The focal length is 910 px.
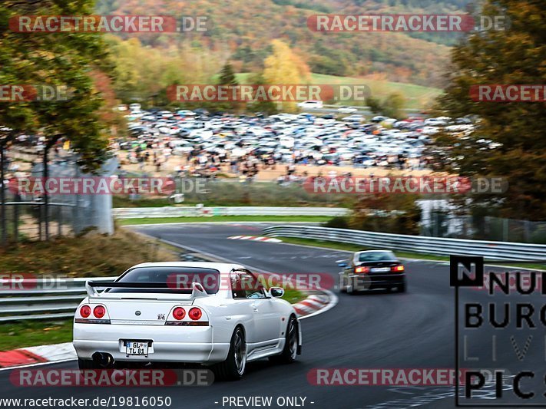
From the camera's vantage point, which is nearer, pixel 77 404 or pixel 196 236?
pixel 77 404

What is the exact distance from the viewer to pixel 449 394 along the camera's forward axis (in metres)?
9.10

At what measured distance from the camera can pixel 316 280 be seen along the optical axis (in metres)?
28.8

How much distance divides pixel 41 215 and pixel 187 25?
16785mm

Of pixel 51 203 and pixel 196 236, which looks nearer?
pixel 51 203

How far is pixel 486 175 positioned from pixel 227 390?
103 ft

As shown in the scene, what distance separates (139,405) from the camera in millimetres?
8231

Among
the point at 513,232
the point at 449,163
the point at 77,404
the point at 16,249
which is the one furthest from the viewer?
the point at 449,163

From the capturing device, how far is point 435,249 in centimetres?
3728

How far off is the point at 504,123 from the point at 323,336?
1027 inches

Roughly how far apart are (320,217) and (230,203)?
7.57m

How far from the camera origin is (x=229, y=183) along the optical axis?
70.7 m

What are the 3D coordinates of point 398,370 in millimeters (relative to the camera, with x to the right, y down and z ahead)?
(1503, 1979, 10890)

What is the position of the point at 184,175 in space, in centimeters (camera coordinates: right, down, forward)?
(-707, -234, 7293)

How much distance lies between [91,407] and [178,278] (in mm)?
2548

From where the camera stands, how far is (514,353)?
39.4ft

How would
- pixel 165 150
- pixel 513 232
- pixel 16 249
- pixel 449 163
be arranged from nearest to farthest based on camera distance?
pixel 16 249 → pixel 513 232 → pixel 449 163 → pixel 165 150

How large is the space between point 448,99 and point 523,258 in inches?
466

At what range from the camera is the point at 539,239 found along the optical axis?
105 ft

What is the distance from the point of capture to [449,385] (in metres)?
9.72

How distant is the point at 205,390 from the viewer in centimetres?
917

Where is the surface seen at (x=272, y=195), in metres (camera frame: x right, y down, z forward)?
(-0.06, -0.72, 71.50)

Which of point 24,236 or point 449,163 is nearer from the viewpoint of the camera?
point 24,236
